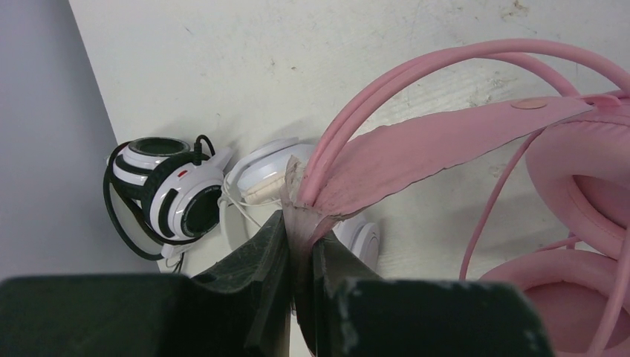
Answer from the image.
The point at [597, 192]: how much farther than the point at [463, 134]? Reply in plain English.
The gap is 3.4 cm.
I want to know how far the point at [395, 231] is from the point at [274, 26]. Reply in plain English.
Roughly 26.0 cm in a straight line.
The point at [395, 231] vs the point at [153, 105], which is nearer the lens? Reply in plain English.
The nearer one is the point at [395, 231].
